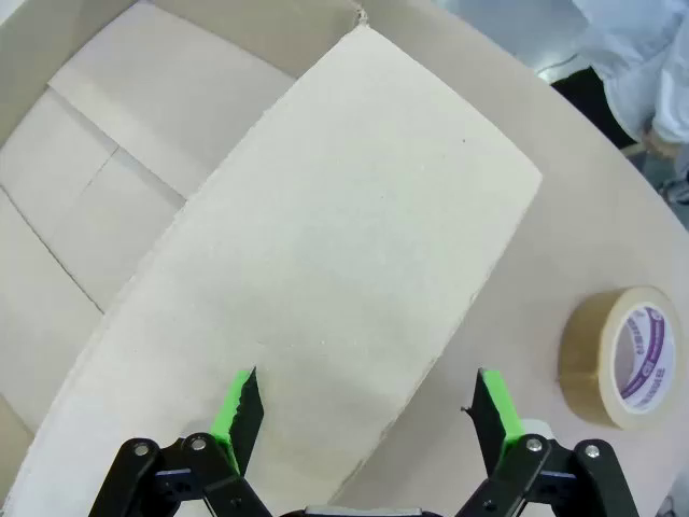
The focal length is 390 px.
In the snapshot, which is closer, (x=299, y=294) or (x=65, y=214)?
(x=299, y=294)

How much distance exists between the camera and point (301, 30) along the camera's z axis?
0.711ft

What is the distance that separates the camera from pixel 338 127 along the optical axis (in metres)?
0.17

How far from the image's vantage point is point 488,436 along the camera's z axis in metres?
0.11

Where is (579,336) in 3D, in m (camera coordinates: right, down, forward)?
(0.170, 0.049, 0.245)

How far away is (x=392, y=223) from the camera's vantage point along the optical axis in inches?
6.52

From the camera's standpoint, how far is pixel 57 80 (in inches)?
10.03

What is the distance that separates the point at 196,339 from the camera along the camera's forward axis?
0.481 feet

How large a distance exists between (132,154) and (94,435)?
0.668 ft

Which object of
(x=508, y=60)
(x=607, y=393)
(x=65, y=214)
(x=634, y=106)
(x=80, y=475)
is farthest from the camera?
(x=634, y=106)

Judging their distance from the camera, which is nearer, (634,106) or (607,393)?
(607,393)

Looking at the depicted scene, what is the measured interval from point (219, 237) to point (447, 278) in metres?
0.10

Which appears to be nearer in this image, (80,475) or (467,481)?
(80,475)

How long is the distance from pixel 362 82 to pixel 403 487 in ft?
0.82

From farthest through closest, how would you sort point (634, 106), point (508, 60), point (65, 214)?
1. point (634, 106)
2. point (508, 60)
3. point (65, 214)

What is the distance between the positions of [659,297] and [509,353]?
0.13 m

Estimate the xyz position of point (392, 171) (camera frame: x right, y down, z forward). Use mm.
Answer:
(21, -43, 168)

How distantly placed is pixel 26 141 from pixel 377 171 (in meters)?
0.31

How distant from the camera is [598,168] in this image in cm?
29.4

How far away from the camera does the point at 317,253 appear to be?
0.521 feet

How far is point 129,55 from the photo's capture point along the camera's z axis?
265mm

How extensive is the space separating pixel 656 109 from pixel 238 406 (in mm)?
800

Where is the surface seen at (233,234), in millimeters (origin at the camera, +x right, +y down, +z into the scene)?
(-46, -14, 154)
